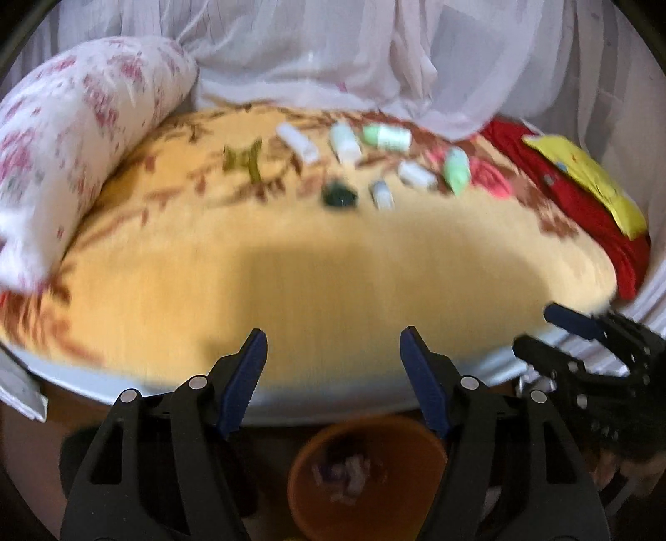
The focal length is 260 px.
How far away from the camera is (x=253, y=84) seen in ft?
1.674

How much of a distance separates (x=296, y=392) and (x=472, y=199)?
14.96 inches

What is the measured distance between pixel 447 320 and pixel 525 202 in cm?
41.9

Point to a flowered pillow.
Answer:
(79, 141)

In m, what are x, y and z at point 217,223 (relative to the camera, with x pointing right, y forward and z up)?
(-0.109, 0.218, 0.043)

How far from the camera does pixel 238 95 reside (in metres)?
0.517

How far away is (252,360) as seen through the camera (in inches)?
3.81

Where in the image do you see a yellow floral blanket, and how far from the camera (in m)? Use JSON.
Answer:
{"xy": [333, 271], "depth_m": 0.190}

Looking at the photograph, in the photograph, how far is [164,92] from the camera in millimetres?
321

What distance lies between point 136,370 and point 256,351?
0.421 feet

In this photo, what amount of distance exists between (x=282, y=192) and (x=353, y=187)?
0.095 m

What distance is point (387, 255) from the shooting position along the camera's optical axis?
0.204 meters

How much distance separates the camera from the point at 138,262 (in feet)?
0.536

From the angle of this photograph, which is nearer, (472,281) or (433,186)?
(472,281)

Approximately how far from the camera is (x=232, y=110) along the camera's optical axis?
1.692ft

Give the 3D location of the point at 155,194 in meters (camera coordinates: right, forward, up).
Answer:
(-0.228, 0.258, 0.097)

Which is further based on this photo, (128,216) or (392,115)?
(392,115)

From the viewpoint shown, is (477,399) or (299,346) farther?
(299,346)

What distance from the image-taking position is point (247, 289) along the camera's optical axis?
6.77 inches
